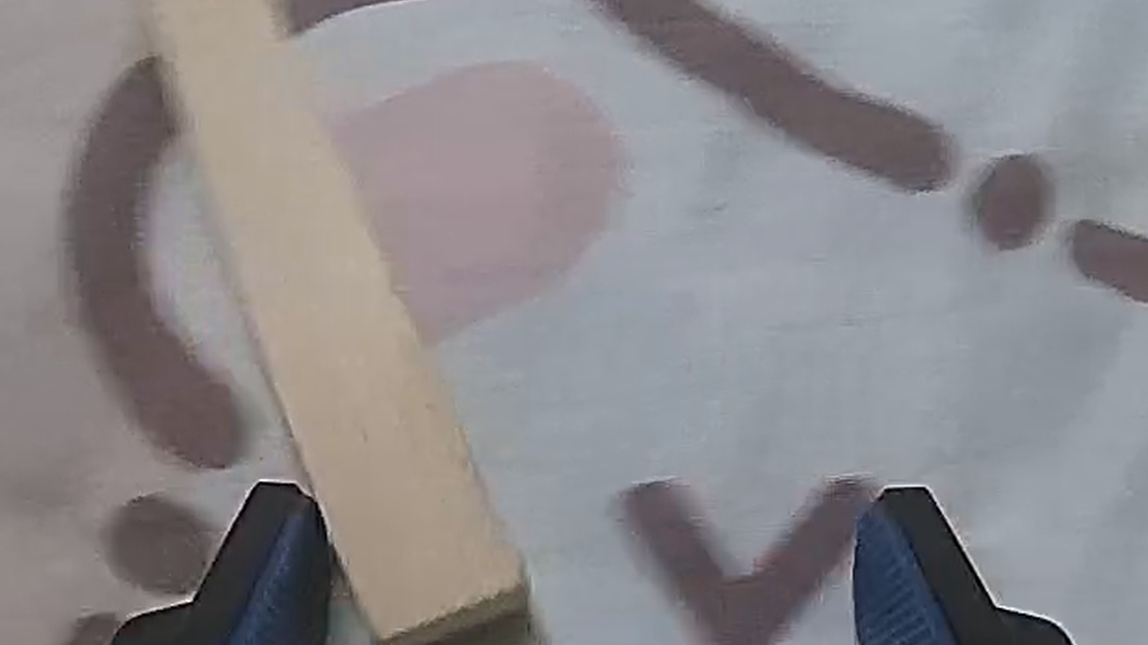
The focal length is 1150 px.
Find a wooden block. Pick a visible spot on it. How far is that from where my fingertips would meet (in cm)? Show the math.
Where the fingertips would meet: pixel (607, 535), depth ≈ 12.9 cm
Wooden block: pixel (417, 538), depth ≈ 11.9 cm
Ahead = object depth - fingertip depth = 11.9 - 12.9 = -1.0 cm
Right of the fingertips ≈ -2.1 cm
Down from the fingertips ≈ -0.2 cm
Straight-line distance = √(ahead² + right² + down²) = √((-1.0)² + (-2.1)² + (-0.2)²) = 2.3 cm
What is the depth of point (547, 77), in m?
0.158
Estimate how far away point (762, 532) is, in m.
0.124
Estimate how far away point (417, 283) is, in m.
0.141
